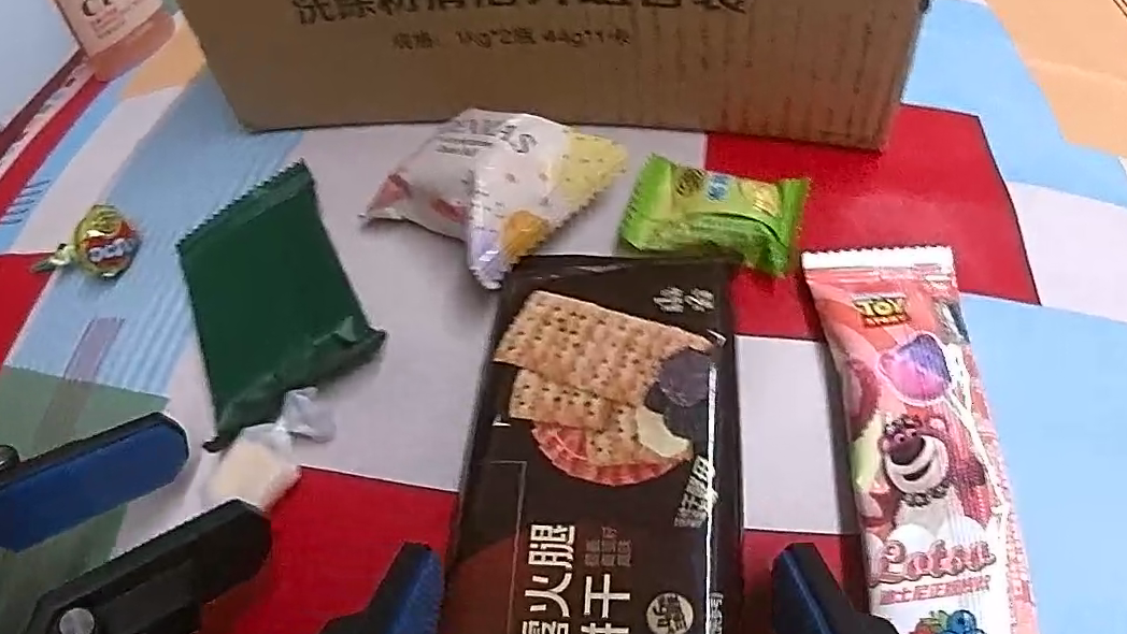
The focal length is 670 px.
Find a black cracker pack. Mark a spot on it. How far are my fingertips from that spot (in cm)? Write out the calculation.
Where the fingertips would meet: at (613, 558), depth ≈ 12.9 cm
Black cracker pack: at (609, 495), depth ≈ 12.0 cm
Ahead = object depth - fingertip depth = 12.0 - 12.9 = -0.9 cm
Right of the fingertips ≈ -0.1 cm
Down from the fingertips ≈ -1.5 cm
Distance = √(ahead² + right² + down²) = √((-0.9)² + (-0.1)² + (-1.5)²) = 1.8 cm
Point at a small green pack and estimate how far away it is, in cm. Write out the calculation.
Position in the image: (711, 210)
Opposite edges: (627, 203), (799, 230)
Span in the image = √((799 - 627)² + (230 - 203)²) = 174 px
True span ≈ 4.5 cm
Depth = focal length × true span / span in the image = 670 × 4.5 / 174 = 17.3 cm
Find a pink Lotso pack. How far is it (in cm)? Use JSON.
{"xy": [921, 451], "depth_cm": 12.2}
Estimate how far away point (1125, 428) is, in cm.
13.2
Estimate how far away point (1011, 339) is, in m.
0.15
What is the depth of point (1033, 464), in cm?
13.0
